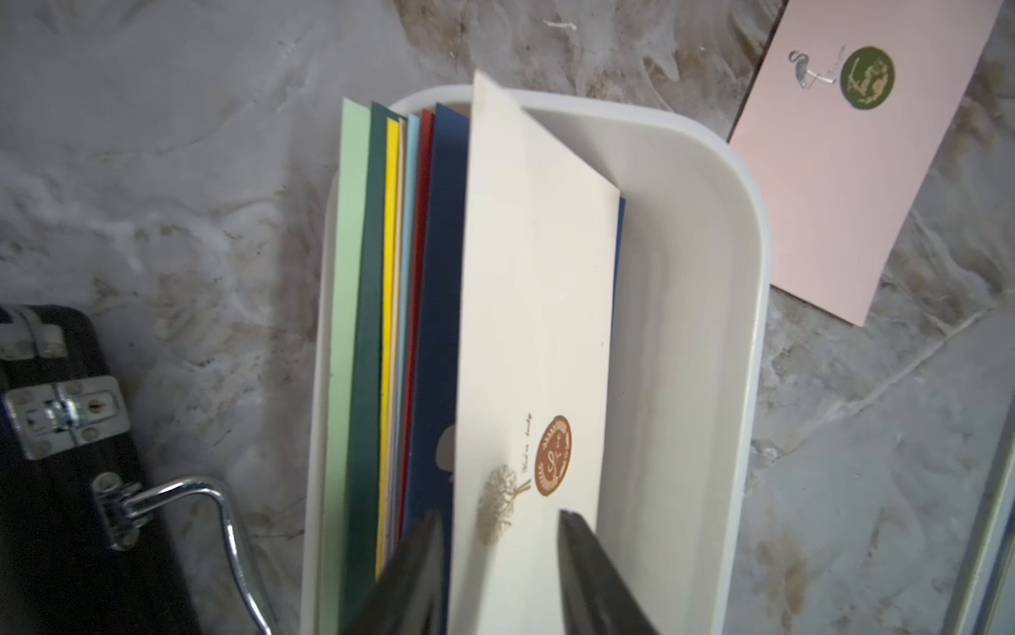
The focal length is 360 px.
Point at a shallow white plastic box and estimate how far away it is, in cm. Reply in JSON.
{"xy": [695, 250], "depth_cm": 15.3}
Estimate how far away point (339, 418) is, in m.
0.123
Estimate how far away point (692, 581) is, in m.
0.151
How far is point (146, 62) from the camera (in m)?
0.179
